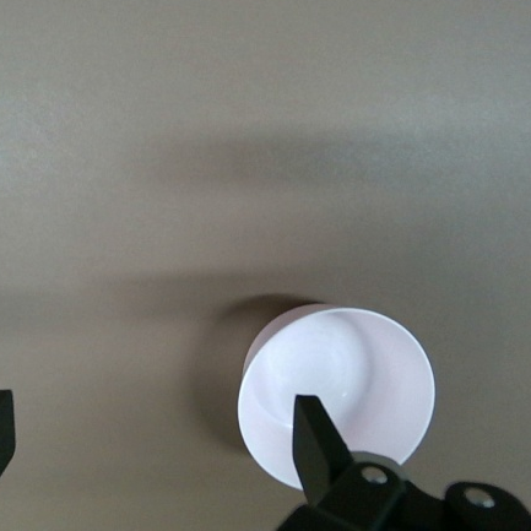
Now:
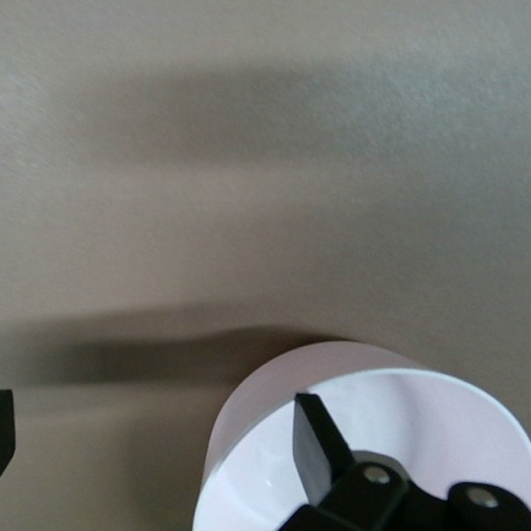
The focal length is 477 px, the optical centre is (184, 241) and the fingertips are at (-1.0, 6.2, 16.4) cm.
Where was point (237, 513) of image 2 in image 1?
[259, 413]
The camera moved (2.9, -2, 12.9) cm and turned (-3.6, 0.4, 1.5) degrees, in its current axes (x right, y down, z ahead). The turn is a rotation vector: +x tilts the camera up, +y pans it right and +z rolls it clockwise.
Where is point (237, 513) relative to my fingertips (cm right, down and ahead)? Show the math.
Same point in image 1: (259, 413)
Lens distortion: small
With the camera's turn undone = (259, 413) rotated by (3.6, -0.4, -1.5) degrees = (258, 378)
Disparity in y = 378 - 513 = -135 px
Pixels from centre = 378 - 241 = 137 px
Depth = (focal length * move down - pixels from centre * move ahead) / disparity = (477 * (-2) - 137 * 12.9) / (-135) = (-954 - 1767.3) / (-135) = -2721.3 / (-135) = 20.2 cm
Right of the camera ≈ 2.3 cm
Down from the camera ≈ 11.7 cm
From the fingertips = (right, down, depth) - fingertips = (2.3, 11.7, 20.2) - (-1.0, 6.2, 16.4) = (3.3, 5.5, 3.8) cm
Is that point where the fingertips would close? no
